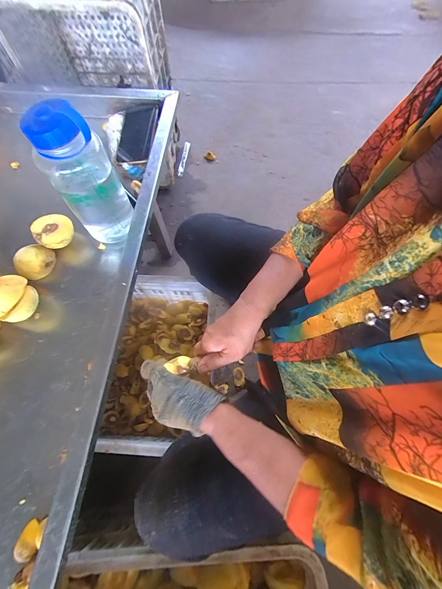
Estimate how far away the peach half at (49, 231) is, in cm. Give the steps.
Edge pixels: (30, 230), (74, 230)
Real size across the view ≈ 8.2 cm
Size in pixels = 74 − 30 = 44 px
Focal length ≈ 260 px
Depth = focal length × real size ÷ size in pixels = 260 × 8.2 ÷ 44 = 48.5 cm
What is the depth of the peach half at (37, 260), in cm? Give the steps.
Edge pixels: (13, 261), (56, 261)
Real size across the view ≈ 7.7 cm
Size in pixels = 56 − 13 = 43 px
Depth = focal length × real size ÷ size in pixels = 260 × 7.7 ÷ 43 = 46.6 cm
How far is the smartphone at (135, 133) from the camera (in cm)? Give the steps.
Edge pixels: (143, 104), (132, 163)
Real size across the view ≈ 12.7 cm
Size in pixels = √((143 − 132)² + (163 − 104)²) = 60 px
Depth = focal length × real size ÷ size in pixels = 260 × 12.7 ÷ 60 = 55.0 cm
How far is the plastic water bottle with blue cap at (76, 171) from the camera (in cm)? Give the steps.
Edge pixels: (31, 106), (129, 230)
Real size across the view ≈ 24.3 cm
Size in pixels = √((129 − 31)² + (230 − 106)²) = 158 px
Depth = focal length × real size ÷ size in pixels = 260 × 24.3 ÷ 158 = 40.0 cm
